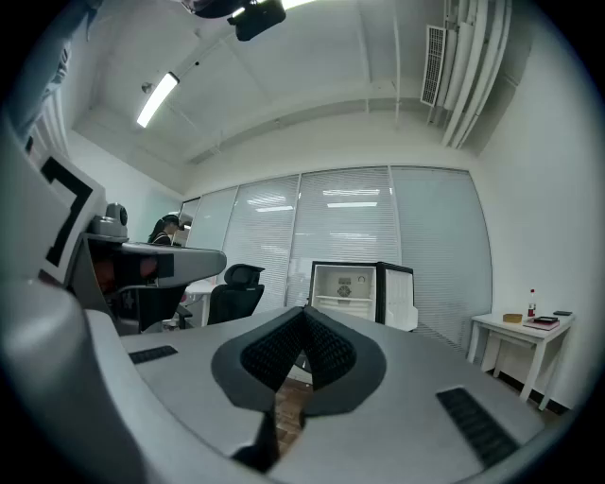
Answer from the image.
proximity winner the spot at (388, 244) vs the fridge at (357, 289): The fridge at (357, 289)
the spot at (377, 248) z-depth: 131 centimeters
closer one (the spot at (354, 300), the spot at (196, 207)): The spot at (354, 300)
farther object (the spot at (330, 151) | the spot at (208, 223)): The spot at (208, 223)
